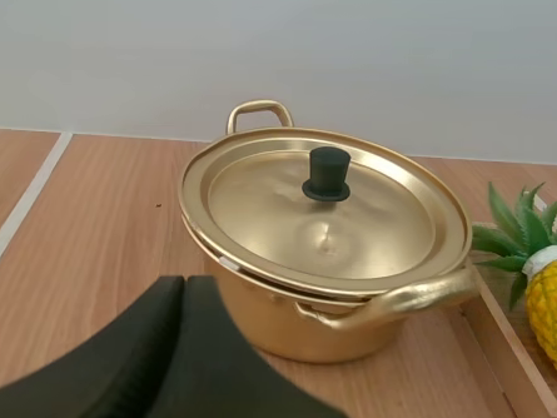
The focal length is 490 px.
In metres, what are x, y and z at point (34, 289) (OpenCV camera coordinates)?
(-0.155, 0.051, 0.301)

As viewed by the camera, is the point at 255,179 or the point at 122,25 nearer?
the point at 255,179

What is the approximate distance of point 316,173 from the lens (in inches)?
11.04

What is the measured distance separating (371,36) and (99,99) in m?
0.263

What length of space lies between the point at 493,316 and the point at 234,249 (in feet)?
0.539

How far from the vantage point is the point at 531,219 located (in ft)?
1.042

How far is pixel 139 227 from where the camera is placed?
0.365 metres

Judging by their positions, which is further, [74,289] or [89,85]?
[89,85]

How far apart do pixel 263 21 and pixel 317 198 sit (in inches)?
8.55

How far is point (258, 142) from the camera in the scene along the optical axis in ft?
1.109

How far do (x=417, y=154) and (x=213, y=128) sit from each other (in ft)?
0.701

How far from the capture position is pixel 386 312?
0.217m

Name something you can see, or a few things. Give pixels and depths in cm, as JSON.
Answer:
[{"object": "black knob", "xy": [328, 173], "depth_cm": 27.7}]

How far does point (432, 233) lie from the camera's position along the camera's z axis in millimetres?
285

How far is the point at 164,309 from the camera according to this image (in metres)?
0.101

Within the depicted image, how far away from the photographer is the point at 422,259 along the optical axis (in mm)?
262

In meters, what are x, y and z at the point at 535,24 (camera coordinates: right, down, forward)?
(0.231, -0.167, 0.447)
